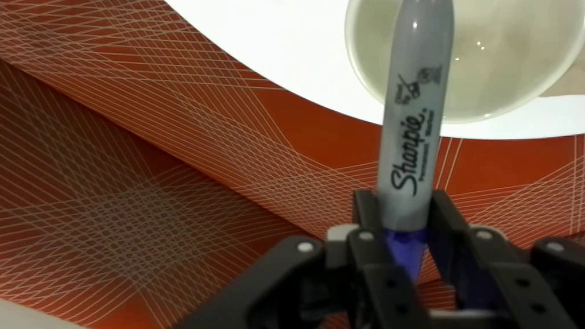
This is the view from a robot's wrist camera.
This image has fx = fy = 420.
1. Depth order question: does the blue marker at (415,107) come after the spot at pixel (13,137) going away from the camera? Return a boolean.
false
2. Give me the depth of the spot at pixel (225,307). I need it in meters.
0.096 m
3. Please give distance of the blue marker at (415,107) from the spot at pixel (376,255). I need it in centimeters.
5.7 cm
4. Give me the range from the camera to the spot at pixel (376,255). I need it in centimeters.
11.5 cm
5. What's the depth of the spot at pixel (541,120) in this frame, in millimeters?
334 mm
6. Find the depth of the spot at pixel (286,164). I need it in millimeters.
782 mm
